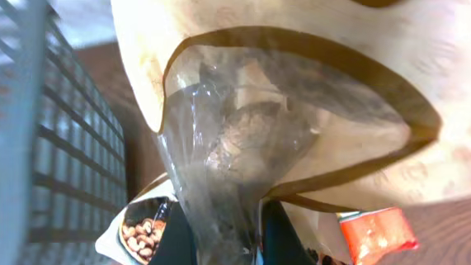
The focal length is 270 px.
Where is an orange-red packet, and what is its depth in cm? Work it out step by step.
Pixel: (378, 233)
Edge pixels: (347, 243), (407, 222)
Span in the image = sqrt((407 - 347)^2 + (243 - 222)^2) = 64 px
Actual span ≈ 8.6 cm
Depth = focal length * actual span / span in the image = 270 * 8.6 / 64 = 36.3 cm
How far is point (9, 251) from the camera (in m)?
0.124
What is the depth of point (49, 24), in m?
0.192
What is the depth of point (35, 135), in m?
0.153
